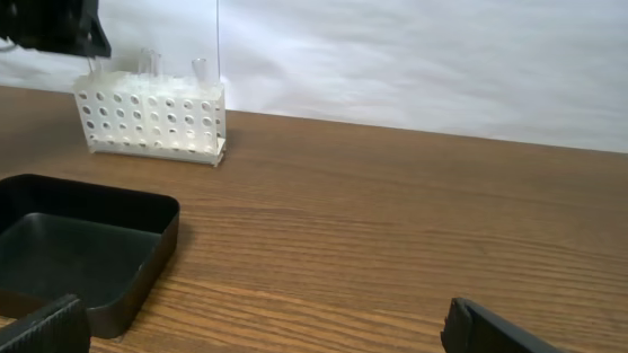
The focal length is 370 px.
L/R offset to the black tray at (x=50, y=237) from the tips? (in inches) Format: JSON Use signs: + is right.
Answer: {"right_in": -8.7}
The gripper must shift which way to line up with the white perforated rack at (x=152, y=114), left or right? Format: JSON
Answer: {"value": "left"}
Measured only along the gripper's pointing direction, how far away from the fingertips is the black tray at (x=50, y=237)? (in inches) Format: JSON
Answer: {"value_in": 7.6}
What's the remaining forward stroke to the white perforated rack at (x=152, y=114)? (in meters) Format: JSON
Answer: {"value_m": 0.349}
